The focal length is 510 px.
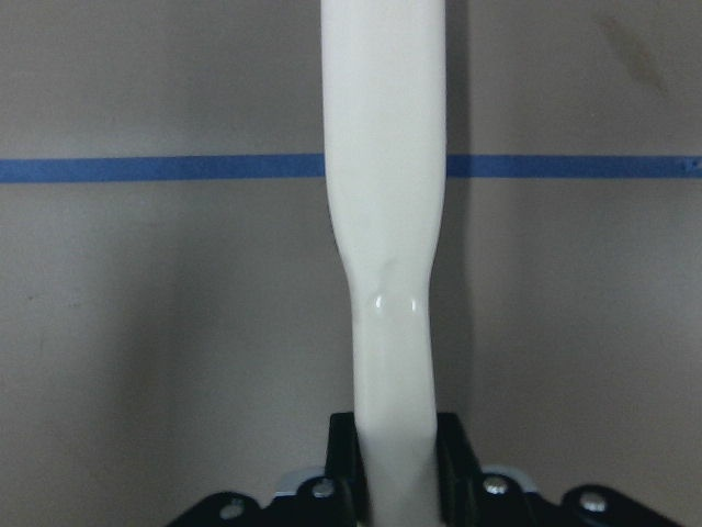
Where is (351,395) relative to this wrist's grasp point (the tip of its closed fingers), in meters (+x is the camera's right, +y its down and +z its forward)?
(-0.014, 0.002, 0.071)

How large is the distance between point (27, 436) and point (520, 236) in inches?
9.32

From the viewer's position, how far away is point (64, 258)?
218 millimetres

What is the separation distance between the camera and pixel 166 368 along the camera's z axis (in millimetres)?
225

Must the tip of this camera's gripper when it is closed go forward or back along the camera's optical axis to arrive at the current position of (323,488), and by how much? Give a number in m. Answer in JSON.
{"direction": "back", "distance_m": 0.048}

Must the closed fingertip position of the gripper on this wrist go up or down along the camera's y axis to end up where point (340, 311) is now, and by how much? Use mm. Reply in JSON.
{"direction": "up", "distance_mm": 37}

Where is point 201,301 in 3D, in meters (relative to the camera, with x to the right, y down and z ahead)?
(-0.067, 0.016, 0.223)

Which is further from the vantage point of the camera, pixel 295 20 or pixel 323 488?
pixel 295 20

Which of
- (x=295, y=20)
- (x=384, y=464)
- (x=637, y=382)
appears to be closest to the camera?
(x=384, y=464)

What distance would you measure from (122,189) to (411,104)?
13.5 centimetres

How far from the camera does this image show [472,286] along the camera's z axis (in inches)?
8.99

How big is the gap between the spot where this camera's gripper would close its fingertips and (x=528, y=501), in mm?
57

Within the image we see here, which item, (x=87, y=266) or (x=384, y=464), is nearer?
(x=384, y=464)

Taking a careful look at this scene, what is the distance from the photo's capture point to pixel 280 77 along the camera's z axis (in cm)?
21.5

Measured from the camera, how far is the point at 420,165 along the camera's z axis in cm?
15.1

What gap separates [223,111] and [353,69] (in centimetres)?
8.6

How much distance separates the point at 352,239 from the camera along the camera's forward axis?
0.498 feet

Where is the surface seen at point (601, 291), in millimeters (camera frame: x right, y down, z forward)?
(113, 12, 232)

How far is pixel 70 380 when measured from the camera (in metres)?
0.22

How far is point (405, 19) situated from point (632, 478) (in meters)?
0.23

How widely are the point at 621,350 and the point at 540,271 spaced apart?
2.15 inches

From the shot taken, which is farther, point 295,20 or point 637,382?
point 637,382

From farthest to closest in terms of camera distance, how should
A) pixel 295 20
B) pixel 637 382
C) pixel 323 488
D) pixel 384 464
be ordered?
pixel 637 382 > pixel 295 20 > pixel 384 464 > pixel 323 488

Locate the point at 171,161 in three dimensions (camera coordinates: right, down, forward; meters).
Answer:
(-0.077, -0.044, 0.216)

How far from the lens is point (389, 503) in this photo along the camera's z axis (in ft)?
0.45

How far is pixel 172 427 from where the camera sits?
22.8 centimetres

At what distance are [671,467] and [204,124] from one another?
26.7 cm
